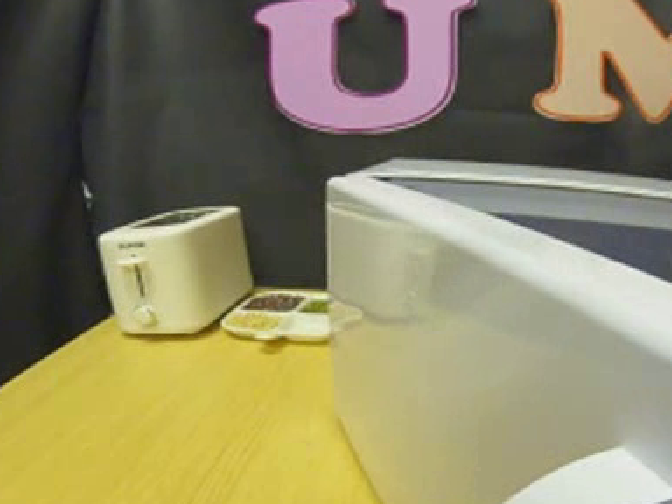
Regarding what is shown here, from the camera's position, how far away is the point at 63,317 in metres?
0.85

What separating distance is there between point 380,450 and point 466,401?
5.27 inches

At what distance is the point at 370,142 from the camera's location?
2.473 feet

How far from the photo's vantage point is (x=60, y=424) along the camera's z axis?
17.20 inches

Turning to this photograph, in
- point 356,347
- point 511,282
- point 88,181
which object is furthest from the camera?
point 88,181

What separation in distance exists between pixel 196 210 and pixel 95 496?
539 mm

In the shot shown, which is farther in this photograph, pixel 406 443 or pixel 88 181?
pixel 88 181

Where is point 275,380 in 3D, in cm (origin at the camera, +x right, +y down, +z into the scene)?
(-5.9, 13.8, 51.9)

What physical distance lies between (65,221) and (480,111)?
64.4 cm

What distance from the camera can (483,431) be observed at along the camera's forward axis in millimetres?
180

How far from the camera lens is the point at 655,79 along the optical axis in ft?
2.06

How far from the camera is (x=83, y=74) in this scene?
79.1 cm

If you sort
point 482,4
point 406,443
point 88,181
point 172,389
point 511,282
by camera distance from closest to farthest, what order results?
point 511,282 → point 406,443 → point 172,389 → point 482,4 → point 88,181

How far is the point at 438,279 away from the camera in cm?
21.3

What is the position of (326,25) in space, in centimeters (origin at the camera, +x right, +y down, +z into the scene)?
(-2.0, -36.0, 72.1)

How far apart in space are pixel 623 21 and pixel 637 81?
97 millimetres

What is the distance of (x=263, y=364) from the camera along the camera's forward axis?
22.02 inches

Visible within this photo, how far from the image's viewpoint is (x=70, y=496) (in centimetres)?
33.2

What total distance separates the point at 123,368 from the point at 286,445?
9.70 inches

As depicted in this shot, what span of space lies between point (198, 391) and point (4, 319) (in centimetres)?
46.5

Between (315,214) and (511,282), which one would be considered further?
(315,214)

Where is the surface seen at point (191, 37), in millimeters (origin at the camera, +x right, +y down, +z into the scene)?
(-216, -367, 759)

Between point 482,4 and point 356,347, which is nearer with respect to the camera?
point 356,347
